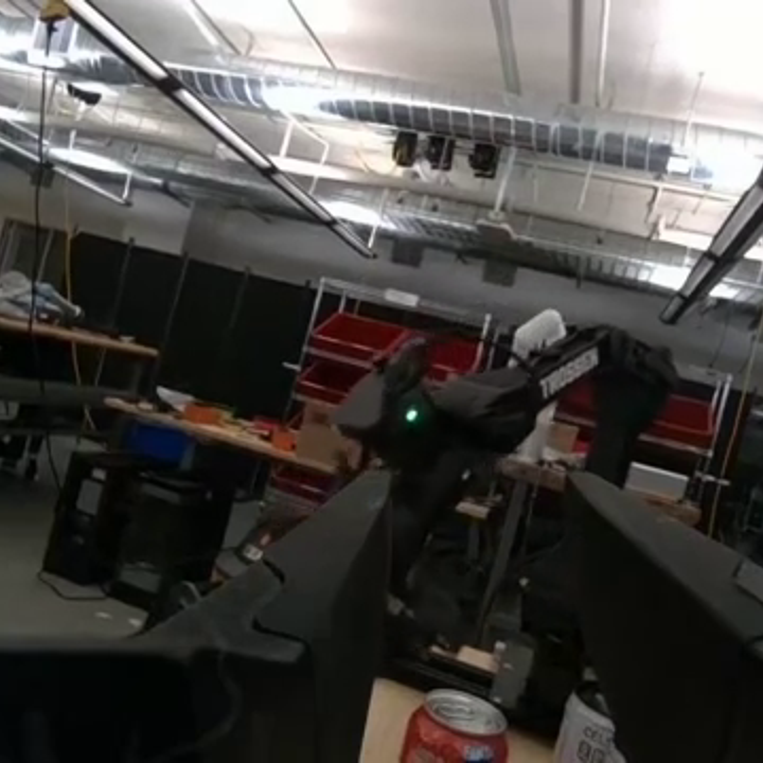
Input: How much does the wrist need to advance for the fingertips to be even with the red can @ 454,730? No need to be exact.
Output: 9 inches
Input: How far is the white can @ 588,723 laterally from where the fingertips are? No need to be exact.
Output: 4 inches to the right
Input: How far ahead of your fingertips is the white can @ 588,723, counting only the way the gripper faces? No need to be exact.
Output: 9 inches
